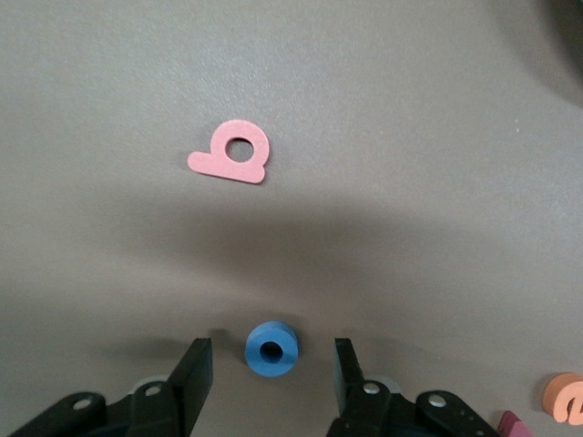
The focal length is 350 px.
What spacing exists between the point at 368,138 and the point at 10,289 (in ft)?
0.58

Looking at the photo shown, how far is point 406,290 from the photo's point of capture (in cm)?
17.0

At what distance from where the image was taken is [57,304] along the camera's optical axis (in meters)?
0.16

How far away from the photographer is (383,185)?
0.16m

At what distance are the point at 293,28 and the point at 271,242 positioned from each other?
0.09m

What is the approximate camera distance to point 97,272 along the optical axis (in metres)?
0.16

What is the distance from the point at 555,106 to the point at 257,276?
15.7 centimetres

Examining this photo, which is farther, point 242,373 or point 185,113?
point 242,373

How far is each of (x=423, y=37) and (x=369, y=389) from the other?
142 millimetres

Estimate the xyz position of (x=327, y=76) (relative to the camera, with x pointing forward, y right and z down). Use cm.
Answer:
(15.2, 1.4, -6.3)

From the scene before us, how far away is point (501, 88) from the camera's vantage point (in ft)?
0.52

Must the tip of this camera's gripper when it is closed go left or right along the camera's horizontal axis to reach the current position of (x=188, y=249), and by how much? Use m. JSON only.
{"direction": "left", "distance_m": 0.038}

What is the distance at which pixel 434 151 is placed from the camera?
160 mm

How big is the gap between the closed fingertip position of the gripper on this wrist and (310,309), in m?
0.03

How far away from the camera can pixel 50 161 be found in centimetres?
15.1

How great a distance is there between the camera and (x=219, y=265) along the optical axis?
0.16m

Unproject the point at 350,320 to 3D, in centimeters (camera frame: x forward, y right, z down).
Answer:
(17.2, 2.7, 4.8)

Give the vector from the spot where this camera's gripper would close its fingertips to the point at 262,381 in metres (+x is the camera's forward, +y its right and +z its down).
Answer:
(0.010, -0.005, 0.016)

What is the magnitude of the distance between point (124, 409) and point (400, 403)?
0.290ft

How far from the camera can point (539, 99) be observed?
0.521 ft

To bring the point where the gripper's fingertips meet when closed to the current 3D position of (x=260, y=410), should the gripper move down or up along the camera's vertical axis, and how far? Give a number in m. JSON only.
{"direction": "down", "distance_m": 0.033}

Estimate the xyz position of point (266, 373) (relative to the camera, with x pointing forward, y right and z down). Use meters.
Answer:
(0.165, -0.013, 0.071)

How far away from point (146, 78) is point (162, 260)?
0.260 ft

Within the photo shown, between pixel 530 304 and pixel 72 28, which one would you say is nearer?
pixel 72 28
